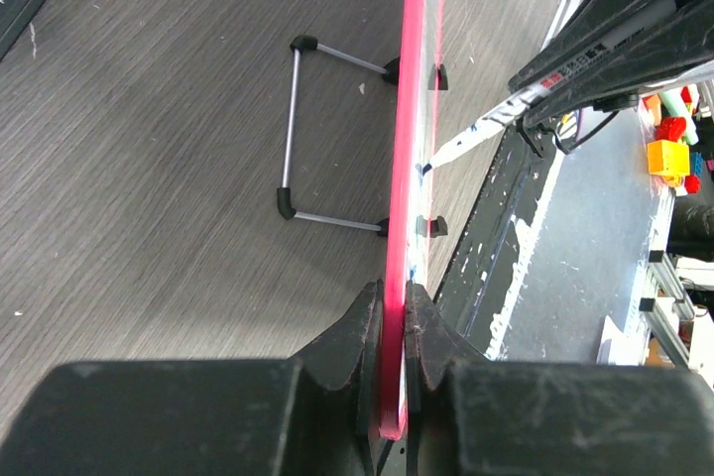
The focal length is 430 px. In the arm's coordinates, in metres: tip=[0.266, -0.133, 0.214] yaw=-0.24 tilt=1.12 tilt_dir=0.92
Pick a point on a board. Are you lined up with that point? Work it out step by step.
Board: pixel (407, 258)
Going straight down, the gripper lands at: (208, 285)
Offset right in the image ≈ -0.011 m (as if seen from straight overhead; perspective puts the point's pixel right of the landing spot)
Offset up in the image ≈ 0.011 m
Image right, in the arm's axes = (cos(yaw), sin(yaw)) = (cos(-0.24), sin(-0.24)) = (0.971, -0.238)
Image up, in the arm's axes = (-sin(yaw), cos(yaw)) = (0.238, 0.971)
Move = offset right · image right + offset up · image up = -0.011 · (0.971, -0.238) + 0.011 · (0.238, 0.971) = (-0.008, 0.013) m
New position = tip + move = (0.266, -0.133) + (-0.008, 0.013) = (0.258, -0.120) m
Length of the move = √((-0.008)² + 0.013²) = 0.015 m
Lined up (within 0.02 m)? 0.015 < 0.02, so yes
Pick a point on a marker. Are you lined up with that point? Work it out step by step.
Marker: pixel (509, 111)
Going straight down, the gripper lands at: (208, 285)
Offset right in the image ≈ 0.064 m
Offset up in the image ≈ 0.080 m
Image right, in the arm's axes = (cos(yaw), sin(yaw)) = (cos(-0.24), sin(-0.24)) = (0.971, -0.238)
Image up, in the arm's axes = (-sin(yaw), cos(yaw)) = (0.238, 0.971)
Move = offset right · image right + offset up · image up = 0.064 · (0.971, -0.238) + 0.080 · (0.238, 0.971) = (0.081, 0.062) m
New position = tip + move = (0.266, -0.133) + (0.081, 0.062) = (0.347, -0.071) m
Length of the move = √(0.081² + 0.062²) = 0.102 m
Lined up (within 0.02 m)? 0.102 ≥ 0.02, so no
